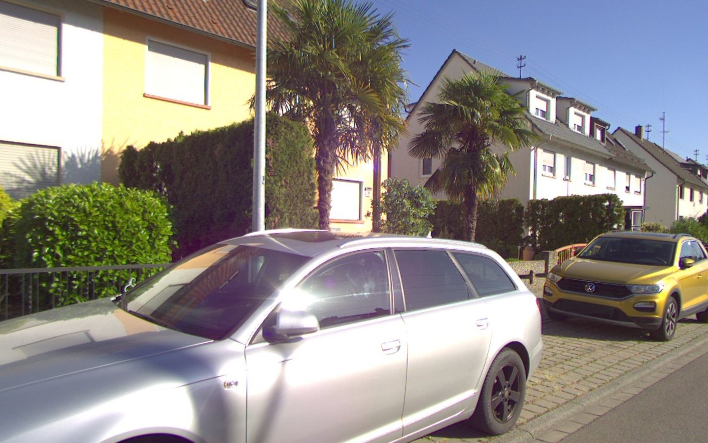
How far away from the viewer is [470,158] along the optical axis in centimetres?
1223

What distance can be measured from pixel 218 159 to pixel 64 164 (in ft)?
16.9

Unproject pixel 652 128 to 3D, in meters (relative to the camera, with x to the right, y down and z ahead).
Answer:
(32.71, -9.80, 56.45)

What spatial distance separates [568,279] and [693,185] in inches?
1897

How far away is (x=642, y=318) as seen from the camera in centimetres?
724

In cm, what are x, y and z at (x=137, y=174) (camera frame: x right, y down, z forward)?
(-447, -92, 984)

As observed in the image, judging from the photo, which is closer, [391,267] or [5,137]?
[391,267]

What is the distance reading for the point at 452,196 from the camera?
43.9ft

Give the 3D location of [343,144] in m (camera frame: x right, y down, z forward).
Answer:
(-0.25, -1.63, 10.79)

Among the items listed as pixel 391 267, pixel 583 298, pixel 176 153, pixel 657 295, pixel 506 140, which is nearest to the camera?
pixel 391 267

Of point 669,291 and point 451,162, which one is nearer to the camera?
point 669,291

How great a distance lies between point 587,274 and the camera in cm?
847

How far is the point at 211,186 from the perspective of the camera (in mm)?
7199

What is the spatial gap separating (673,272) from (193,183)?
7.37 meters

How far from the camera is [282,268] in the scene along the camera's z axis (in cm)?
285

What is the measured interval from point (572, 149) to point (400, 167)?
31.3 feet

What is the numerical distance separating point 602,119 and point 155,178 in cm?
3165

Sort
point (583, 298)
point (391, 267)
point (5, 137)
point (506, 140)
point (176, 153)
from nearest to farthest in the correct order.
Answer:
1. point (391, 267)
2. point (583, 298)
3. point (176, 153)
4. point (5, 137)
5. point (506, 140)

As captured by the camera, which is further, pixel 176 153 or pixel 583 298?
pixel 176 153

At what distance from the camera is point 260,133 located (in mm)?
6164

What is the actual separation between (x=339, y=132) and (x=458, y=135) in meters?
4.85

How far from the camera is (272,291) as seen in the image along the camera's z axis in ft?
13.6

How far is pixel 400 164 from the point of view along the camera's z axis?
99.9ft
